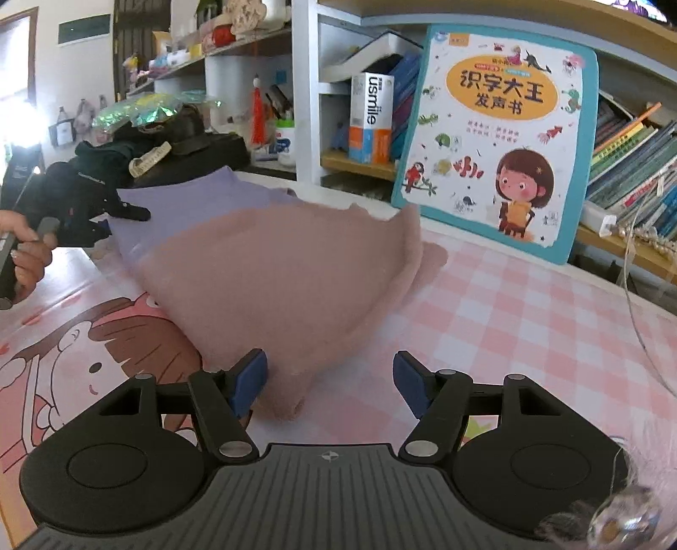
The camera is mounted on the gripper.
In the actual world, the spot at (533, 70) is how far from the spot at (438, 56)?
0.13m
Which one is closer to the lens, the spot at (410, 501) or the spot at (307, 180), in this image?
the spot at (410, 501)
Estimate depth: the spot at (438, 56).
0.33m
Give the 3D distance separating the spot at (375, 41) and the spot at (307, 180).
0.26m
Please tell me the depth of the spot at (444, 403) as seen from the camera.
0.07m
